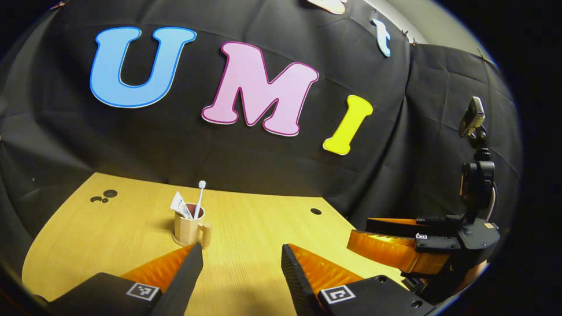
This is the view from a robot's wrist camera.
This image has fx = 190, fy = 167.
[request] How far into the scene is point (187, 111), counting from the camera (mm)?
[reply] The depth is 503 millimeters.
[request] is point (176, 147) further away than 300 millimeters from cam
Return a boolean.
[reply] True
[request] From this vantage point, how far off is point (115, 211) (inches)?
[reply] It's about 14.4 inches away.
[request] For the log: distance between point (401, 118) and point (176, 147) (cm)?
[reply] Just about 111.7 centimeters.
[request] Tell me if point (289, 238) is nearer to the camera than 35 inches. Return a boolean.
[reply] True
